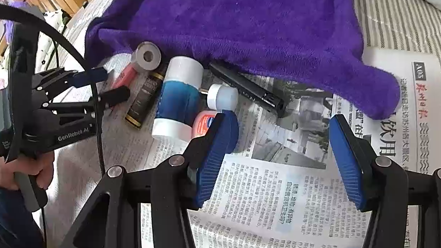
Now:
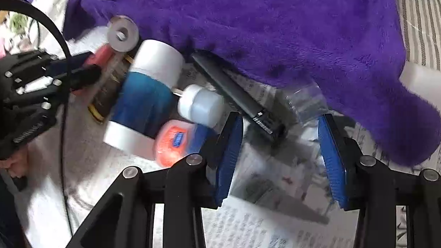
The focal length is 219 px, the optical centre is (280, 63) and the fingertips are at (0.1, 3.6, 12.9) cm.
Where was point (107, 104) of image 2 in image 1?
[142, 111]
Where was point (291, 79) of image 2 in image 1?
[283, 70]
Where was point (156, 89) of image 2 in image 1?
[188, 90]
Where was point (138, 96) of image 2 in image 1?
[175, 97]
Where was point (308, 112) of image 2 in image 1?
[299, 92]
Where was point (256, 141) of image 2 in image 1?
[265, 115]
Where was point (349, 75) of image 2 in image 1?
[322, 62]
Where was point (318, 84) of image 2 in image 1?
[303, 71]
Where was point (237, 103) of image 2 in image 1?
[248, 90]
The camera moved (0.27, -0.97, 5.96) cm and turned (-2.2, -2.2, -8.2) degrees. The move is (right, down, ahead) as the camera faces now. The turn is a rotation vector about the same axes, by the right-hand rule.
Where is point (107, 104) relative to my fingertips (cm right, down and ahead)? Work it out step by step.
In image 1: (142, 111)
Lens distortion: too large to triangulate
Estimated depth: about 13.4 cm
Right of the camera: about -14.0 cm
Down from the camera: about 3.3 cm
From the fingertips = (right, down, depth) - fingertips = (-14.0, 3.3, 13.4) - (0.1, 3.6, 12.9) = (-14.1, -0.3, 0.5) cm
Would closing now pinch that exact spot? no
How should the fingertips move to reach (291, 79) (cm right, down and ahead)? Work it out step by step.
In image 1: (283, 70)
Lens distortion: too large to triangulate
Estimated depth: about 12.9 cm
Right of the camera = (x - centre x) * depth / focal length = (291 - 280) * 12.9 / 219 = 0.6 cm
Down from the camera = (y - centre y) * depth / focal length = (79 - 63) * 12.9 / 219 = 0.9 cm
From the fingertips = (right, down, depth) - fingertips = (0.6, 0.9, 12.9) - (0.1, 3.6, 12.9) = (0.5, -2.7, 0.0) cm
Would closing now pinch that exact spot? no
